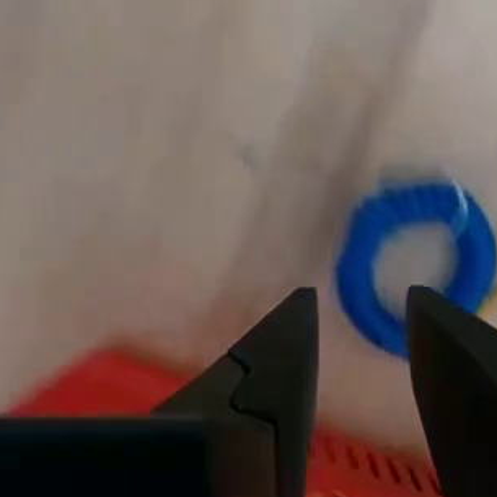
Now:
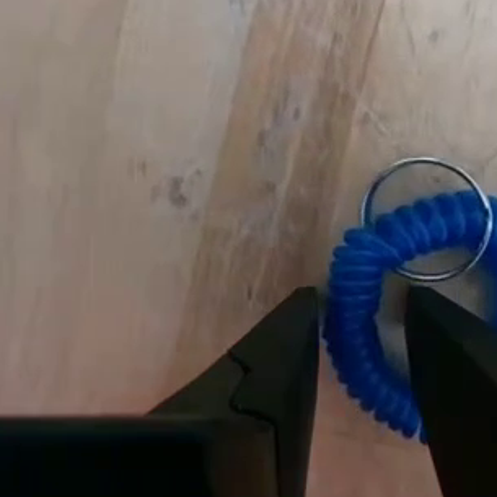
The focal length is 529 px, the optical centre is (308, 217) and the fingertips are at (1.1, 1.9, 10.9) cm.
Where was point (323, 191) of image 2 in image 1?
[352, 172]
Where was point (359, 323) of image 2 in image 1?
[361, 266]
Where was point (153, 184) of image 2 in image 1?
[233, 150]
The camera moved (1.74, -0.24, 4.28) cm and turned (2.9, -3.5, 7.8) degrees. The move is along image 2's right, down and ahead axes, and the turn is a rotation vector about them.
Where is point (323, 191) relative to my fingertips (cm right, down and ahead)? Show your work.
Match in image 1: (352, 172)
Lens distortion: small
Without the rotation = (352, 172) rotated by (-2.9, 3.5, -7.8) degrees = (380, 191)
Parallax in x = 380 − 323 = 57 px
Pixels from centre = 380 − 308 = 72 px
Depth = (focal length × move right − pixels from centre × move ahead) ÷ parallax = (529 × 1.74 − 72 × 4.28) ÷ 57 = (920.46 − 308.16) ÷ 57 = 612.3 ÷ 57 = 10.7 cm
Right of the camera = (x − centre x) × depth ÷ focal length = (323 − 308) × 10.7 ÷ 529 = 0.3 cm
Down from the camera = (y − centre y) × depth ÷ focal length = (191 − 217) × 10.7 ÷ 529 = -0.5 cm
From the fingertips = (right, down, depth) − fingertips = (0.3, -0.5, 10.7) − (1.1, 1.9, 10.9) = (-0.8, -2.4, -0.2) cm
Would closing now pinch that exact spot? no
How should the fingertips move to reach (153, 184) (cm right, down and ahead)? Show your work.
Match in image 1: (233, 150)
Lens distortion: small
Without the rotation = (233, 150) rotated by (-2.9, 3.5, -7.8) degrees = (259, 186)
Parallax in x = 259 − 153 = 106 px
Pixels from centre = 259 − 308 = -49 px
Depth = (focal length × move right − pixels from centre × move ahead) ÷ parallax = (529 × 1.74 − (-49) × 4.28) ÷ 106 = (920.46 − (-209.72)) ÷ 106 = 1130.18 ÷ 106 = 10.7 cm
Right of the camera = (x − centre x) × depth ÷ focal length = (153 − 308) × 10.7 ÷ 529 = -3.1 cm
Down from the camera = (y − centre y) × depth ÷ focal length = (184 − 217) × 10.7 ÷ 529 = -0.7 cm
From the fingertips = (right, down, depth) − fingertips = (-3.1, -0.7, 10.7) − (1.1, 1.9, 10.9) = (-4.2, -2.6, -0.2) cm
Would closing now pinch that exact spot? no
